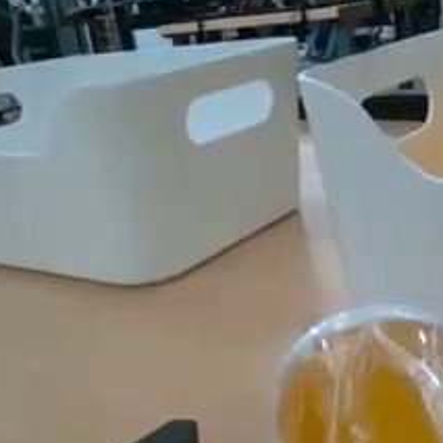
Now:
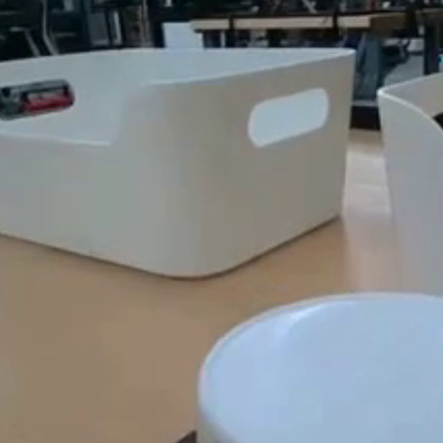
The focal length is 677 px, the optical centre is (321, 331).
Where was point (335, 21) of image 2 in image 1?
[304, 15]
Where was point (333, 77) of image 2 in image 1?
[273, 68]
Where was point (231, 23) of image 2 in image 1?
[200, 26]
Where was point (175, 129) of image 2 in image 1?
[108, 134]
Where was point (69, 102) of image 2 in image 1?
[17, 116]
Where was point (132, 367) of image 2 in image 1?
[77, 382]
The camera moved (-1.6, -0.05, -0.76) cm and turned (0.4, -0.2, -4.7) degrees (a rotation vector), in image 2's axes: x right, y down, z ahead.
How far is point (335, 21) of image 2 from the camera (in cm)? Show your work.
In image 1: (304, 15)
Lens distortion: small
Corrected for the turn = (304, 15) rotated by (-0.4, 0.2, 4.7) degrees = (332, 21)
Shift in x = 332 − 335 = -3 px, too small to triangulate
Estimated depth ≈ 328.7 cm
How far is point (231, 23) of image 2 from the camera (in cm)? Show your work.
In image 1: (200, 26)
Lens distortion: small
Corrected for the turn = (200, 26) rotated by (-0.4, 0.2, 4.7) degrees = (228, 23)
Shift in x = 228 − 231 = -3 px, too small to triangulate
Estimated depth ≈ 345.7 cm
